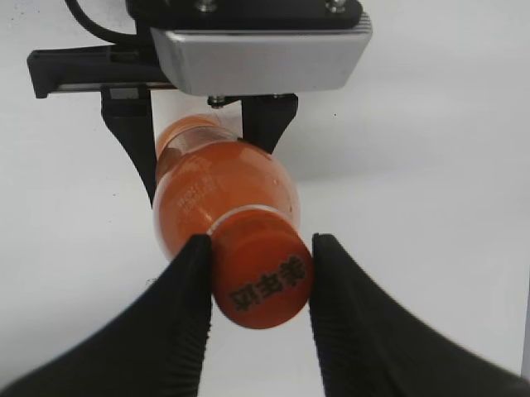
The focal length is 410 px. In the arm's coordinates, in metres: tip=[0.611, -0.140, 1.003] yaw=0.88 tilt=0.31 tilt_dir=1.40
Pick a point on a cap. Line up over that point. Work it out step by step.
Cap: pixel (262, 279)
Where the gripper would land: (262, 268)
Gap right in the picture ≈ -0.003 m
Gap up in the picture ≈ 0.002 m
Picture right, in the arm's axes = (cos(yaw), sin(yaw)) = (cos(0.88), sin(0.88)) = (0.637, 0.771)
Picture up, in the arm's axes = (-sin(yaw), cos(yaw)) = (-0.771, 0.637)
Move = gap right × picture right + gap up × picture up = -0.003 × (0.637, 0.771) + 0.002 × (-0.771, 0.637) = (-0.003, -0.001) m
Goal = tip + move = (0.611, -0.140) + (-0.003, -0.001) = (0.608, -0.141) m
Distance to move = √((-0.003)² + (-0.001)²) = 0.003 m
Lined up already (within 0.02 m)? 0.003 < 0.02, so yes
